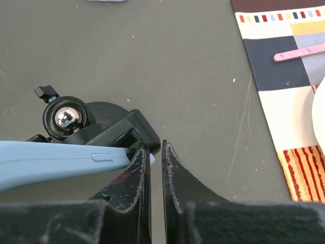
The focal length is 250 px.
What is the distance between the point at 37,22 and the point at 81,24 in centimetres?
7.2

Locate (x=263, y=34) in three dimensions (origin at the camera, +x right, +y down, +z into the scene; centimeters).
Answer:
(17.2, -14.8, 41.0)

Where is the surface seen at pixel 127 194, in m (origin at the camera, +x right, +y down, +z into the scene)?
(-0.013, 0.027, 0.089)

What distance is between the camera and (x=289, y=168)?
1.053 feet

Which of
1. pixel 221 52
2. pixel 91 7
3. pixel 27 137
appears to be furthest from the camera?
pixel 91 7

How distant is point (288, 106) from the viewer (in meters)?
0.361

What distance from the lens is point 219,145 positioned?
0.339 meters

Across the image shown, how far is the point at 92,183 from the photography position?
31.1 cm

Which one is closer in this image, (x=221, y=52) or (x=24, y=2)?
(x=221, y=52)

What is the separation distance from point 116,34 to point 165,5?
10.3 centimetres

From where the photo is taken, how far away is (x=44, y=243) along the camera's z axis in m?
0.032

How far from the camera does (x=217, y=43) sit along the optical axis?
0.404 metres

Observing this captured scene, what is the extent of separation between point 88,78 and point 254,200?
0.957 ft

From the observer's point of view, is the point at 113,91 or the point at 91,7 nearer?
the point at 113,91

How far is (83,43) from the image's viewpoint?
1.308 feet

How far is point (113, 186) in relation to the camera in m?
0.097

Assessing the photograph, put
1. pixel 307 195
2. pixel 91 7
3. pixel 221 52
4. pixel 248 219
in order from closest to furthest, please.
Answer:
pixel 248 219 → pixel 307 195 → pixel 221 52 → pixel 91 7

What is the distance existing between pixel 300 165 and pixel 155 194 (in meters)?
0.200

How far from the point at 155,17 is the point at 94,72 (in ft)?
0.466

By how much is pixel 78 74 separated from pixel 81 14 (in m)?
0.116

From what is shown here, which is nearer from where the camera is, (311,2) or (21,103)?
(21,103)

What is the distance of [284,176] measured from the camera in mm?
322

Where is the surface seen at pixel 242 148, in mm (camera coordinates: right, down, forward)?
(112, 37, 337)
